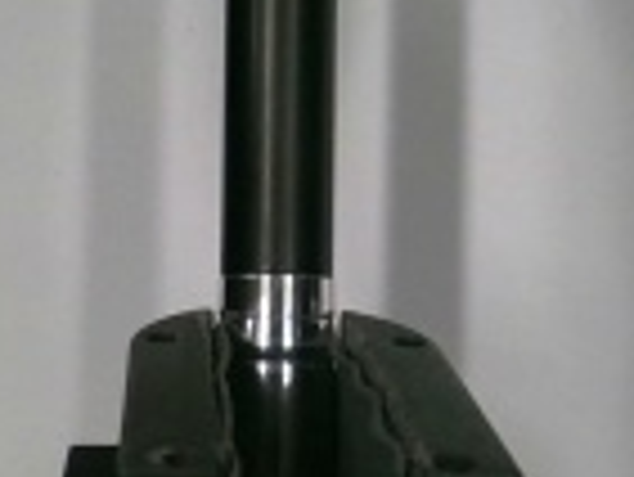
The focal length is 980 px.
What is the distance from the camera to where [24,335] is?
0.527 feet

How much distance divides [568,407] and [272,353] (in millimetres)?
83

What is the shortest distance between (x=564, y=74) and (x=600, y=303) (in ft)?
0.130

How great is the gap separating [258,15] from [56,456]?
9.0 centimetres

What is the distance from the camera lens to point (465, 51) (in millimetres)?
176

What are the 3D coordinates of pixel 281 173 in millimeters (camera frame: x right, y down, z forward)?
(-4, -6, 97)

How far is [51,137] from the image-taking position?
16.9 cm

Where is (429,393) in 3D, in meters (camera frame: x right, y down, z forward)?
(0.009, 0.013, 0.085)

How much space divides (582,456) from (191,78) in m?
0.090

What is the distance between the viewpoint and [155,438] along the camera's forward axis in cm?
7.5

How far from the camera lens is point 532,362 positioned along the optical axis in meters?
0.164

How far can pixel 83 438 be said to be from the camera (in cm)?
15.7

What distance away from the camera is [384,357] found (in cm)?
9.3

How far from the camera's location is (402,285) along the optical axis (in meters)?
0.166

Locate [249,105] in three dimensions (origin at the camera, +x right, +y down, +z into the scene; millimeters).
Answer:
(-7, -13, 99)

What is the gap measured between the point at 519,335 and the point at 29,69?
0.314ft

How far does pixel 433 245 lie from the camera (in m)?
0.167
